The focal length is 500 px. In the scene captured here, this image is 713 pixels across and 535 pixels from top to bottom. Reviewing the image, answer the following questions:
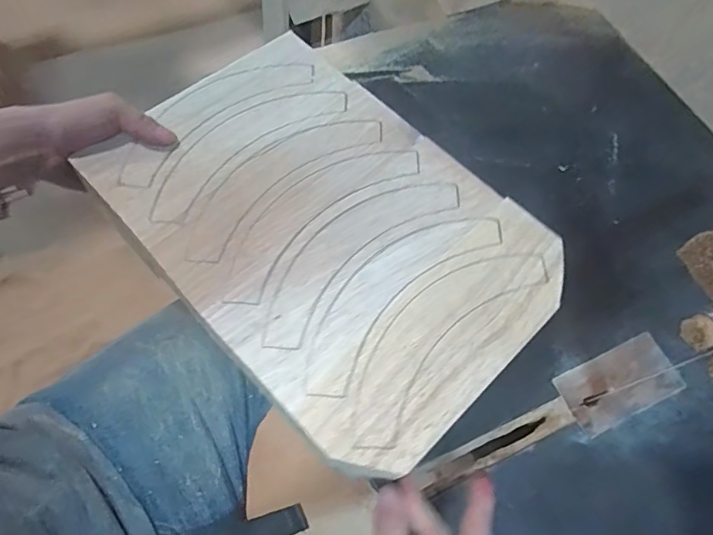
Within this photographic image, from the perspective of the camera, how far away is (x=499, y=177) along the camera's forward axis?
0.551 m

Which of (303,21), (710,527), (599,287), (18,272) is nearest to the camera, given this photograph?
(710,527)

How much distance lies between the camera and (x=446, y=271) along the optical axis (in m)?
0.388

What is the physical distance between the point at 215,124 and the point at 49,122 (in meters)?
0.126

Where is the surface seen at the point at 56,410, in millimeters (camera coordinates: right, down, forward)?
(-236, 112, 388)

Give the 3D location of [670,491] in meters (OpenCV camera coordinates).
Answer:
(0.257, 0.183, 0.417)

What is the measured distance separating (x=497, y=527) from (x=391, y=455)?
140mm

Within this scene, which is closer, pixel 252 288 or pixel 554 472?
pixel 252 288

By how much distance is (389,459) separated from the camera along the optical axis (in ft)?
1.060

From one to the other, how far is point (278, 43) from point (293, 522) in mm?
447

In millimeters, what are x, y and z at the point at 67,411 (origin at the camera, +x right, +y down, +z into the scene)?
(-227, 113, 387)

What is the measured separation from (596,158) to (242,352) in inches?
17.95

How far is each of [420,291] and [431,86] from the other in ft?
1.081

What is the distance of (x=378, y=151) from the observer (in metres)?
0.435

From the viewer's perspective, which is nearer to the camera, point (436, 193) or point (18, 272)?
point (436, 193)

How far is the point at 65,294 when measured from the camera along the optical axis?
4.172 ft

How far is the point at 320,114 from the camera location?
0.447m

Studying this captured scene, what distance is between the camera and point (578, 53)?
0.650 metres

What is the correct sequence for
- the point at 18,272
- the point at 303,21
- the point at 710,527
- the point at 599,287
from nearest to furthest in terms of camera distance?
1. the point at 710,527
2. the point at 599,287
3. the point at 303,21
4. the point at 18,272

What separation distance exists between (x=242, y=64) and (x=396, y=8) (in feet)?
1.267

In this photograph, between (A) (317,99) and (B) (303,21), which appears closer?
(A) (317,99)

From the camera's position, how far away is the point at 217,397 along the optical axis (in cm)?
44.9

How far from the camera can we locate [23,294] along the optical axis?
1.261 meters
